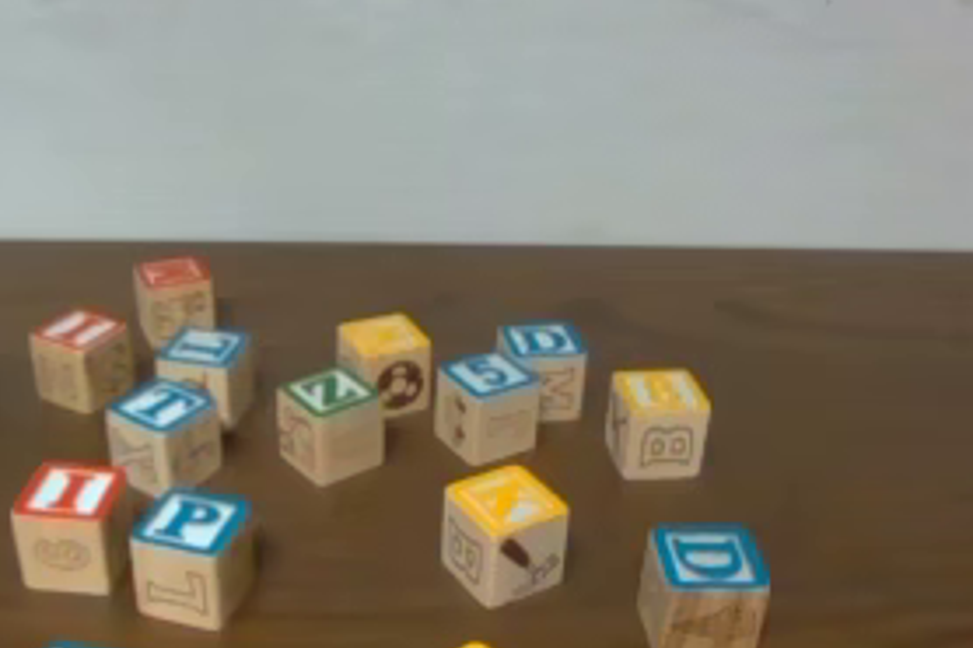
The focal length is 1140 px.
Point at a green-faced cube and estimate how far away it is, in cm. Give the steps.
Position in the image: (327, 404)
Edge pixels: (281, 443), (383, 406)
Apparent size = √((383 - 281)² + (443 - 406)²) = 109 px
Actual size ≈ 4.0 cm
Distance = focal length × actual size / apparent size = 1140 × 4.0 / 109 = 41.8 cm
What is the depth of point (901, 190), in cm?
59.8
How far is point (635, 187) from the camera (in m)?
0.60
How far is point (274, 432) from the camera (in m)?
0.45
